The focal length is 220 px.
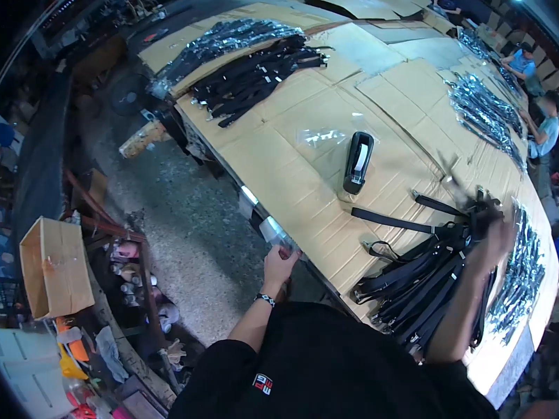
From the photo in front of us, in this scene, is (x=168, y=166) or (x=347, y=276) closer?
(x=347, y=276)

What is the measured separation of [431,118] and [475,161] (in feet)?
0.97

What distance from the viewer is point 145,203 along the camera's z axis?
1514 mm

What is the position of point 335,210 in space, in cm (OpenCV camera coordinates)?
(16.8, 0.2, 62.6)

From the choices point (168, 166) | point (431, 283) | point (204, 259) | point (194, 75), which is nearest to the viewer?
point (431, 283)

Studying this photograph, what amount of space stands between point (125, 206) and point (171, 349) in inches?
50.14

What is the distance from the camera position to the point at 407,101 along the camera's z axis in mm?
767

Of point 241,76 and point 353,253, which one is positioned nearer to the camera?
point 353,253

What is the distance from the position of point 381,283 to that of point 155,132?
3.688 feet

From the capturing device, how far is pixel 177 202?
1498mm

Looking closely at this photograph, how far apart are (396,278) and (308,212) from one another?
33.1 centimetres

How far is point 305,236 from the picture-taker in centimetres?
59.9

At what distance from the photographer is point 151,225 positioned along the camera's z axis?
4.793 feet

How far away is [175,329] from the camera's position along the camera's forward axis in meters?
1.20

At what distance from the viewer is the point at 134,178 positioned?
156.0 centimetres

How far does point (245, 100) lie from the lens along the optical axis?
754 mm

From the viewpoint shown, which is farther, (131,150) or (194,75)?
(131,150)

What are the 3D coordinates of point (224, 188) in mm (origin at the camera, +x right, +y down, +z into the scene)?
(-407, -154, 1546)

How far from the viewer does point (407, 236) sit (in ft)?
1.95

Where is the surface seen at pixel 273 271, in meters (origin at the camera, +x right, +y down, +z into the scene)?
(-0.017, 0.156, 0.527)

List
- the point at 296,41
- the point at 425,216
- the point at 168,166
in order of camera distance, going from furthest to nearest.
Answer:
the point at 168,166, the point at 296,41, the point at 425,216

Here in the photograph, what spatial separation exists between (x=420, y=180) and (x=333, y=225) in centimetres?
39.3

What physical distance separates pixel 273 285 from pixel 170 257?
1.18 meters
